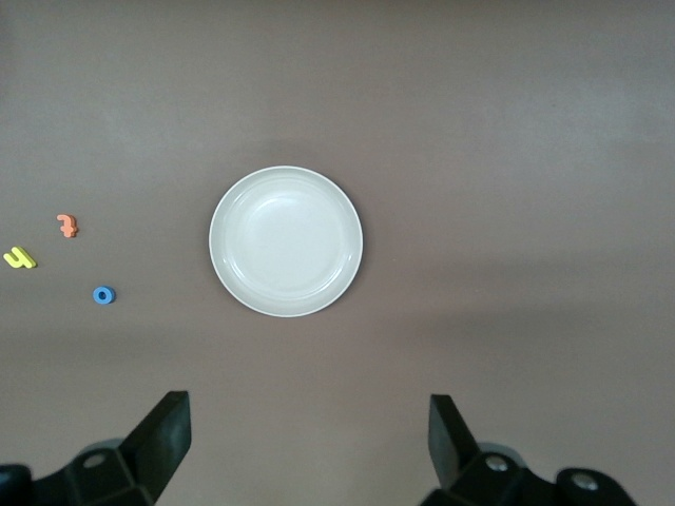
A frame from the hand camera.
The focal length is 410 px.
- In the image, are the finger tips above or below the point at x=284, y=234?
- Below
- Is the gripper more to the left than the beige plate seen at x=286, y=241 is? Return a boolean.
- False
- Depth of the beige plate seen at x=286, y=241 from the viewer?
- 0.550 m
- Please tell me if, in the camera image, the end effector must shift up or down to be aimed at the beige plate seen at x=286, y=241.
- Up
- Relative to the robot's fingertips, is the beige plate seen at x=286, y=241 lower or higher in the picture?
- Higher
